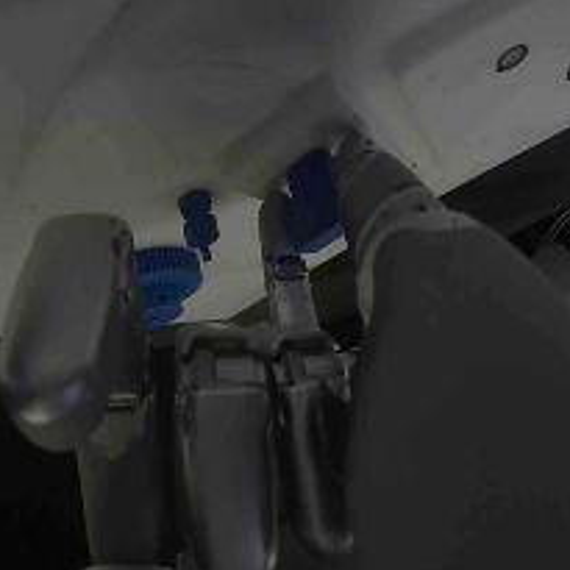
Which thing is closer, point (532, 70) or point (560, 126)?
point (532, 70)

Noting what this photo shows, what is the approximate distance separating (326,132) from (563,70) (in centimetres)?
11.0

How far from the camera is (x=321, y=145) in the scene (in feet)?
0.425

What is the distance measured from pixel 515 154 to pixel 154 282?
0.231 metres

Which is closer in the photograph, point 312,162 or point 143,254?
point 312,162

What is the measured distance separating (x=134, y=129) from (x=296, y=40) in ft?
0.167

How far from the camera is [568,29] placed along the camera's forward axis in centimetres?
9.6

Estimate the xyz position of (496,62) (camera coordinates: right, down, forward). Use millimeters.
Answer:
(73, -65, 109)

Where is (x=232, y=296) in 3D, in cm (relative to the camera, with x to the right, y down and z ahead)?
(-4.3, 0.7, 30.3)

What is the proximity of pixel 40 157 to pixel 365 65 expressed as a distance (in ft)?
0.333

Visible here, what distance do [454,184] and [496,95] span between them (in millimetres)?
116

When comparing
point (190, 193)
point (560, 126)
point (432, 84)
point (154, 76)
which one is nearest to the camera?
point (154, 76)

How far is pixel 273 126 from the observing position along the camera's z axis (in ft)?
0.393

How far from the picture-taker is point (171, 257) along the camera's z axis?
179 mm

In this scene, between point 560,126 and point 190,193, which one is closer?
point 190,193

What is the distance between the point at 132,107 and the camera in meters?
0.096

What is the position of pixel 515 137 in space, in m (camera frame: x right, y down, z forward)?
(0.131, -0.071, 0.182)

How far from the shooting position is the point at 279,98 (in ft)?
0.375

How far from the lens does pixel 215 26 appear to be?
0.272ft

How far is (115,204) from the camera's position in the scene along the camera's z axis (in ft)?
0.439

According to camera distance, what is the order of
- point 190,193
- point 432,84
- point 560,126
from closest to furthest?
point 432,84, point 190,193, point 560,126

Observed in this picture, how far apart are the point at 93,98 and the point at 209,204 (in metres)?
0.067

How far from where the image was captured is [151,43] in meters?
0.081
